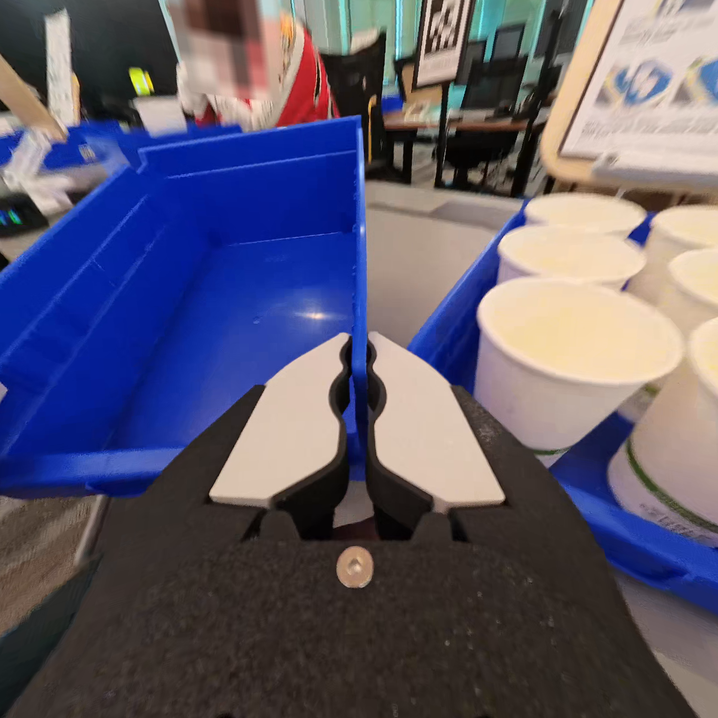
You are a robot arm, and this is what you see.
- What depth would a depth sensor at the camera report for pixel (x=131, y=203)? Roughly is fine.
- around 10 inches
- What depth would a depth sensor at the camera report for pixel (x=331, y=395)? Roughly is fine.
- around 4 inches
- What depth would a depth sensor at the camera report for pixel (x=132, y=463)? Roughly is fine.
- around 5 inches
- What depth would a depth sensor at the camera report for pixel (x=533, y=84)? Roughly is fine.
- around 81 inches
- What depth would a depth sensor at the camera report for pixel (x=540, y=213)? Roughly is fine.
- around 11 inches
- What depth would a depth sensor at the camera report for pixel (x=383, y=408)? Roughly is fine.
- around 3 inches
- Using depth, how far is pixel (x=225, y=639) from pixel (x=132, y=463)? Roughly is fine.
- around 5 inches
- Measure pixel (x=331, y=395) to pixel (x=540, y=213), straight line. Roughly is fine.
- around 11 inches
